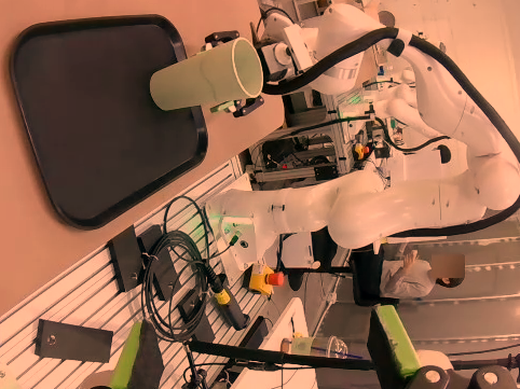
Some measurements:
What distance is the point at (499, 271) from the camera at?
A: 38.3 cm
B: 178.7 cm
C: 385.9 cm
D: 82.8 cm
C
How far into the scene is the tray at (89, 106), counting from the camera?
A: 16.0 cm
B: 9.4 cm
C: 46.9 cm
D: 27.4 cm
C
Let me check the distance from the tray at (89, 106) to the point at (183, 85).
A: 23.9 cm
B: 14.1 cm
B
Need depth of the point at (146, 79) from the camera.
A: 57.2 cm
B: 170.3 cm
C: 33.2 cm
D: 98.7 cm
A
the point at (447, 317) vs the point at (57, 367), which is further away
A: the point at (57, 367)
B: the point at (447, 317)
B
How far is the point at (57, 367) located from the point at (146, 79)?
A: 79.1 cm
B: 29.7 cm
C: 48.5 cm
C
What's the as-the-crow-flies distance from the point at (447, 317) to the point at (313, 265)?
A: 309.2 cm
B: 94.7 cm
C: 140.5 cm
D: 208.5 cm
D
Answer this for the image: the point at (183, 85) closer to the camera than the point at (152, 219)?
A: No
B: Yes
B
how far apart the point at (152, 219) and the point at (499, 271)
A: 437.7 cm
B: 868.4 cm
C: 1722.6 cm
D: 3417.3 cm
A
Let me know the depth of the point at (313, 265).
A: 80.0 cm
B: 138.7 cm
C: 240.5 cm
C
